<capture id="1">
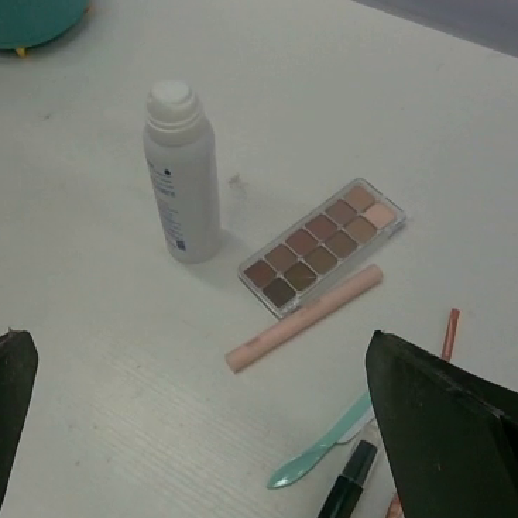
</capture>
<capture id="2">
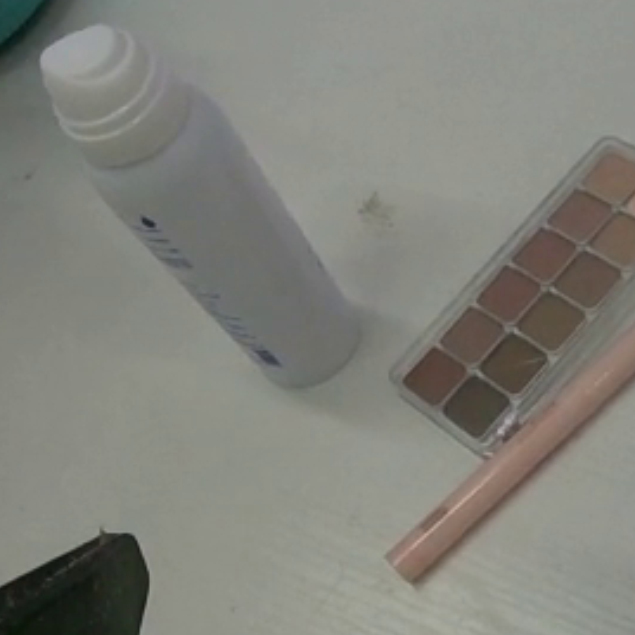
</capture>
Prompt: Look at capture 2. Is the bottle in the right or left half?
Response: left

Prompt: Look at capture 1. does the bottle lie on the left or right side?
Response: left

